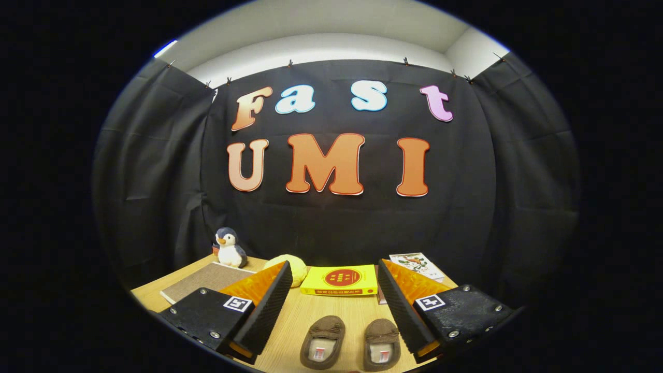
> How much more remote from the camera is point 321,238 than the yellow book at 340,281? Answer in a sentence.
It's 29 cm deeper.
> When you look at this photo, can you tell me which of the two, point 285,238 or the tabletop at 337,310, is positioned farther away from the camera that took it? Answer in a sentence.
That would be point 285,238.
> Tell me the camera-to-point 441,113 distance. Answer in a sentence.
It's roughly 67 cm from the lens.
